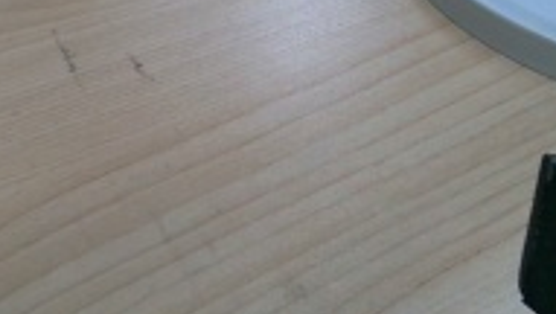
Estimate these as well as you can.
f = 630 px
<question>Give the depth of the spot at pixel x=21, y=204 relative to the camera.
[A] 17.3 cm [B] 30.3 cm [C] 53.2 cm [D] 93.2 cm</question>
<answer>[A]</answer>
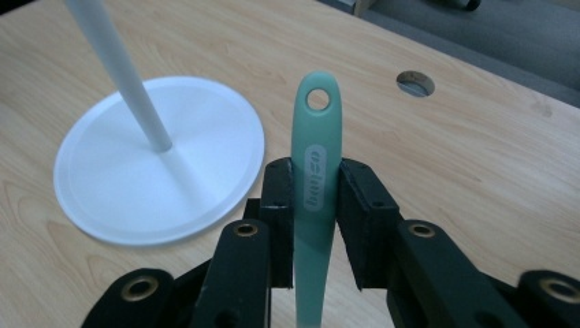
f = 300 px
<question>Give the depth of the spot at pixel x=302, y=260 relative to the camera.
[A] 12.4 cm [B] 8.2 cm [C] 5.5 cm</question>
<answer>[A]</answer>
